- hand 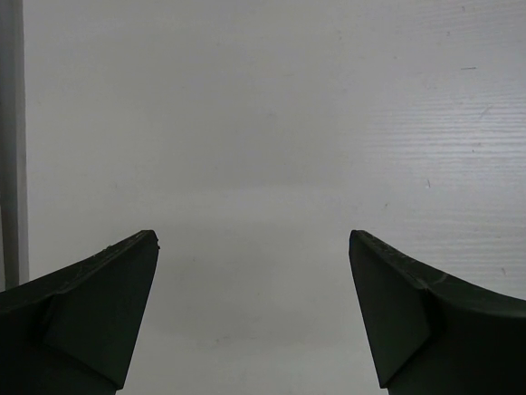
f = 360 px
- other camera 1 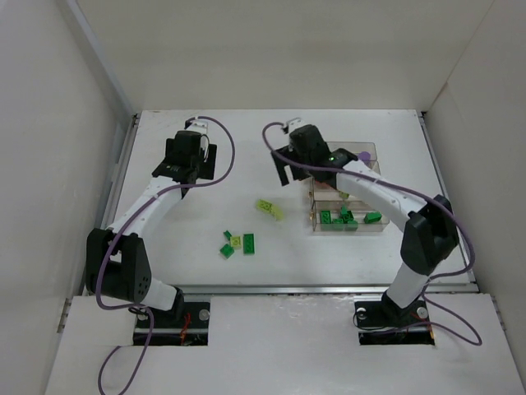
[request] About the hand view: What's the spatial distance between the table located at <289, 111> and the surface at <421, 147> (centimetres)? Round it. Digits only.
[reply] 10
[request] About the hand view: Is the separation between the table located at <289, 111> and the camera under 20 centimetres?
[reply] No
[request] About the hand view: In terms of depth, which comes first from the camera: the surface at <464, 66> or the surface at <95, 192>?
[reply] surface at <464, 66>
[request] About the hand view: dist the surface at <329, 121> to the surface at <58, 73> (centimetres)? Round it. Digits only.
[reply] 26
